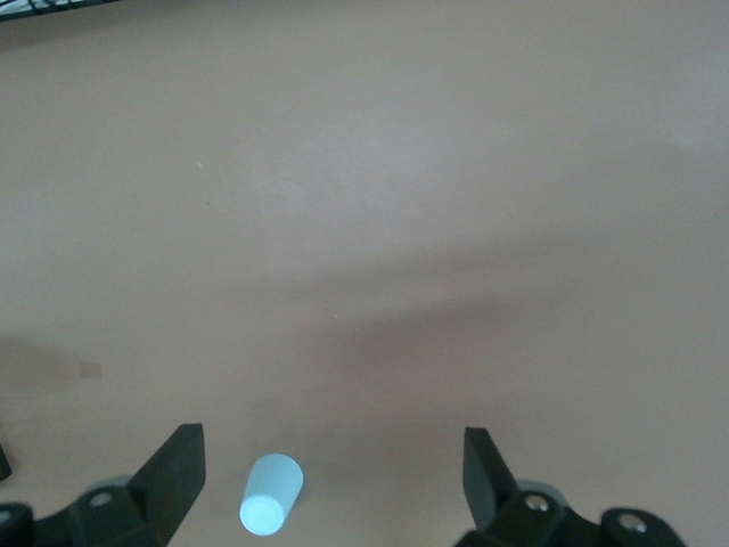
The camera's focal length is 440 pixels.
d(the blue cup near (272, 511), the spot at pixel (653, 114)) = 682 millimetres
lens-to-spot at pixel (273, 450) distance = 622 millimetres
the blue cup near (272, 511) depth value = 542 millimetres
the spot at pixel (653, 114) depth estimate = 543 millimetres
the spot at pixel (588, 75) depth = 538 millimetres
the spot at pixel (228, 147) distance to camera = 561 millimetres
